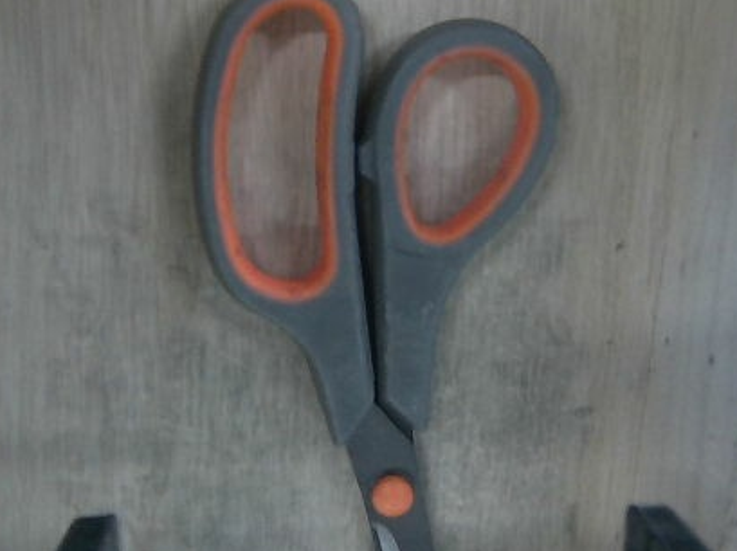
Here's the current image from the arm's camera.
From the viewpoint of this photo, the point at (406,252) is 18 centimetres away.
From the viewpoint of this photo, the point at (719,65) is 18 centimetres away.
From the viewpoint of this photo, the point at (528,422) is 21 centimetres away.
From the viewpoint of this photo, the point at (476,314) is 20 centimetres away.
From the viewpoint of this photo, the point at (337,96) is 17 centimetres away.
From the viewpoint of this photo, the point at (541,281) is 20 centimetres away.
